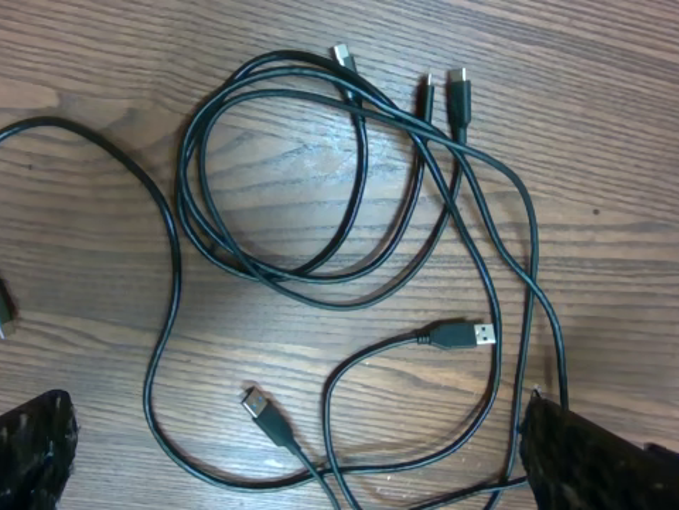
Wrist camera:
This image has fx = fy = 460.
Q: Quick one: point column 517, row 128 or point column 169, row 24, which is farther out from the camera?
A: point column 517, row 128
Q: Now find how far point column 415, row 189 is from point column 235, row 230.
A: roughly 10.7 centimetres
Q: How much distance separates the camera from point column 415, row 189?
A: roughly 27.2 centimetres
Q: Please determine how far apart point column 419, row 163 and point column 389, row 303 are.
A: roughly 8.6 centimetres
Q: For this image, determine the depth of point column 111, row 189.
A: roughly 24.2 centimetres
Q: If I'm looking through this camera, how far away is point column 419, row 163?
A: roughly 27.0 centimetres
